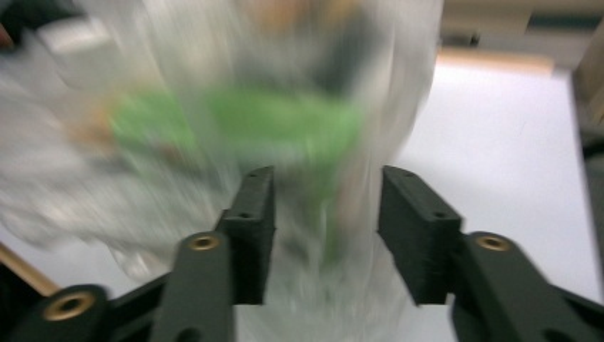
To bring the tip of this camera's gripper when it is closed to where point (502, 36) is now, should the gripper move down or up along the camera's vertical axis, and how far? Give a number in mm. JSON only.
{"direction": "up", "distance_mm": 565}

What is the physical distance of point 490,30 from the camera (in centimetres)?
128.1

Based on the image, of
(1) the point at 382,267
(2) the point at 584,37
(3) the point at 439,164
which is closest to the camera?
(1) the point at 382,267

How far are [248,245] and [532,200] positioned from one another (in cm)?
29.9

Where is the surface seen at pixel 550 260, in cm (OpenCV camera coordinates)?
(18.8, 6.7, 23.1)

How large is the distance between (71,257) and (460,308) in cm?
30.8

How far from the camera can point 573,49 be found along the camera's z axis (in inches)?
46.82

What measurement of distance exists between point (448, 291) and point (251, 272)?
0.159 feet

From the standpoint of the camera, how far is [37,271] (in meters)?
0.251

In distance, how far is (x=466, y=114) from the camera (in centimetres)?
39.2

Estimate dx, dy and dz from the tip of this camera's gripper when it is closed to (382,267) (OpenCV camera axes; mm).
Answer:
(49, 63, 110)

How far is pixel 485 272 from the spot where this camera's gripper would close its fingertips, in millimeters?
61

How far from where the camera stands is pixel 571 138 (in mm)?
338

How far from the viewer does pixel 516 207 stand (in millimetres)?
273

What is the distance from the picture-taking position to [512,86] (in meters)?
0.439

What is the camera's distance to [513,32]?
124.5 centimetres

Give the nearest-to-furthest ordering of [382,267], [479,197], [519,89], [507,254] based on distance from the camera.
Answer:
[507,254] < [382,267] < [479,197] < [519,89]

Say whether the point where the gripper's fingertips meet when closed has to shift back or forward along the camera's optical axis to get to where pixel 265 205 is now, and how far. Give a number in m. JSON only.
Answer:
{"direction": "back", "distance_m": 0.026}

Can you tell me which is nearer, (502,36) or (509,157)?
(509,157)

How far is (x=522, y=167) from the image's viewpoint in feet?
1.020

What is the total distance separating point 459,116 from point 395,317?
285mm

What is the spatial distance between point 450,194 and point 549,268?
9.1cm

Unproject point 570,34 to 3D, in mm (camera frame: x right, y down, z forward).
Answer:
(1019, -515, 1167)

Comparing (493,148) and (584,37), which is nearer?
(493,148)

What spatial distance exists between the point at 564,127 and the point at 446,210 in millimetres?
394

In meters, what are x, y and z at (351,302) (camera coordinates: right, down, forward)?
(0.034, 0.089, 0.208)

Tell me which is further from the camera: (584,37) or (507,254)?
(584,37)
